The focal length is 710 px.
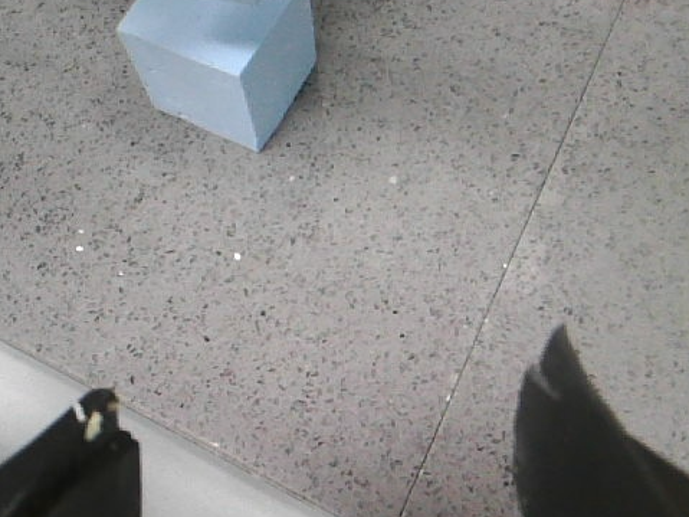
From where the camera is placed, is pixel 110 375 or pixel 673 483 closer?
pixel 673 483

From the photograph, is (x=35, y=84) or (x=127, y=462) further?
(x=35, y=84)

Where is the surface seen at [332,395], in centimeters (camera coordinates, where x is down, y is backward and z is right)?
(5.6, -29.1, -0.5)

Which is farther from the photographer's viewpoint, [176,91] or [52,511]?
[176,91]

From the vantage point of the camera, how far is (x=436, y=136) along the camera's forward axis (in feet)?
1.102

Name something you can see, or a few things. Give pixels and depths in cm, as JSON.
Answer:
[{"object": "resting block", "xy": [227, 49], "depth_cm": 28.7}]

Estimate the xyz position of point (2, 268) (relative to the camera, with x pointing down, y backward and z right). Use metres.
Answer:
(0.005, -0.318, -0.156)

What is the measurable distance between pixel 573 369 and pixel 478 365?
0.050 metres

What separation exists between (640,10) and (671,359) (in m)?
0.177

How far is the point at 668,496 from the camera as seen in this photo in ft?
0.263

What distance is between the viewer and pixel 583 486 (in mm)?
91

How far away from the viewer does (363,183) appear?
328 mm

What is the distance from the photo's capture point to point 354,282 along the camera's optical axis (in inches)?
12.18

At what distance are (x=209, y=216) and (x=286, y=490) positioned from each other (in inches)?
4.93

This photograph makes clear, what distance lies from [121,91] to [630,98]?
0.247 meters

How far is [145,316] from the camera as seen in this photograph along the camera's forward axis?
1.007ft

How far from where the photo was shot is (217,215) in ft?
1.065

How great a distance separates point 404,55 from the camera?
1.165ft
